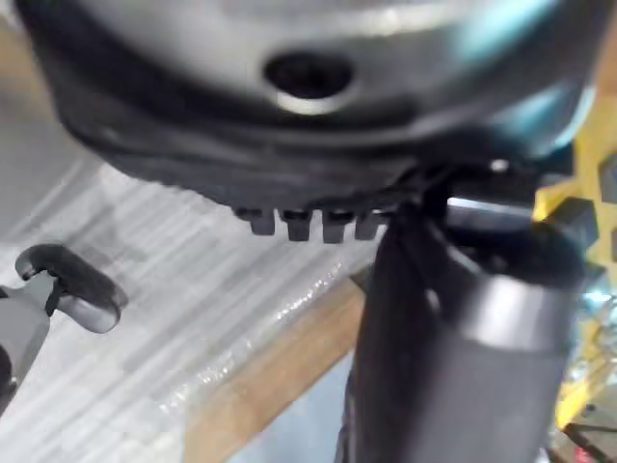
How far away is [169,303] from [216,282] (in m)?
0.11

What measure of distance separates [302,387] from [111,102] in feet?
2.02

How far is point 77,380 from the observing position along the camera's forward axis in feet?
2.17

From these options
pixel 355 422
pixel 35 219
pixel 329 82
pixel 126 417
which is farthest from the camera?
pixel 126 417

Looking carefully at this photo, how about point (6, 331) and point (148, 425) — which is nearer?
point (6, 331)

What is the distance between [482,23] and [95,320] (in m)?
0.71

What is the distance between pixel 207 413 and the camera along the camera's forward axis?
0.71 m

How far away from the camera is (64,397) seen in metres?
0.67

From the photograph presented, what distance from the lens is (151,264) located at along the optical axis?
0.62 meters

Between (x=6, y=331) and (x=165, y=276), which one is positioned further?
(x=165, y=276)

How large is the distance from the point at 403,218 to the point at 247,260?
66.8cm

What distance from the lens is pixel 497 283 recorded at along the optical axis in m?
0.04

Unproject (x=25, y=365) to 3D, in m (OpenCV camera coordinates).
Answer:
(-0.385, 0.152, 0.369)

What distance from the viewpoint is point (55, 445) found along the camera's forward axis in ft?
2.33

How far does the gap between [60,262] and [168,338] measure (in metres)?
0.28

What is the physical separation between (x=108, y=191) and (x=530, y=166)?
0.67 m

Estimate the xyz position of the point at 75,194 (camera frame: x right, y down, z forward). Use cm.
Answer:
(-45.1, -9.9, 52.8)

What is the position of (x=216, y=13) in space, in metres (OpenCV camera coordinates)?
(-0.015, -0.034, 0.042)

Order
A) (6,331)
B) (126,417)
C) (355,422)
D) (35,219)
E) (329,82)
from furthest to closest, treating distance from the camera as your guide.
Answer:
(126,417)
(35,219)
(6,331)
(355,422)
(329,82)

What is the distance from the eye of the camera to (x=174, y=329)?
701 millimetres

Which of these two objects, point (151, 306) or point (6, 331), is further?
point (151, 306)

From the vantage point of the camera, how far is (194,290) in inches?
26.77

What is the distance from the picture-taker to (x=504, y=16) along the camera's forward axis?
0.04 metres
